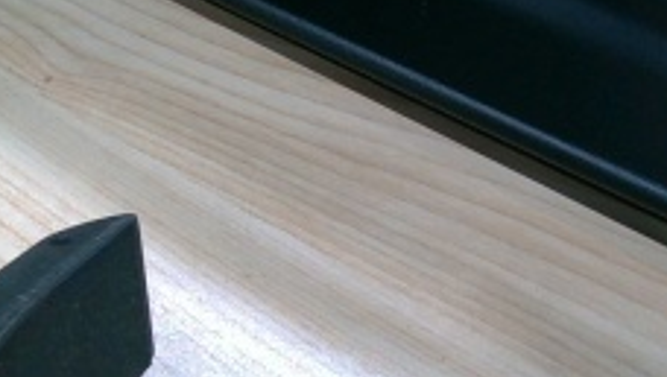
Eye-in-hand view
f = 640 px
- Is the surface at (x=425, y=369) at less than 0.3 m from the camera? Yes or no?
- yes
- Is the surface at (x=647, y=255) at less than 0.3 m from the camera? Yes or no?
- yes
- Is the surface at (x=583, y=214) at less than 0.6 m from the camera? Yes or no?
- yes
- Is the surface at (x=495, y=182) at less than 0.1 m from the camera? Yes or no?
- no
- Is the surface at (x=481, y=337) at less than 0.09 m from the camera? Yes or no?
- no
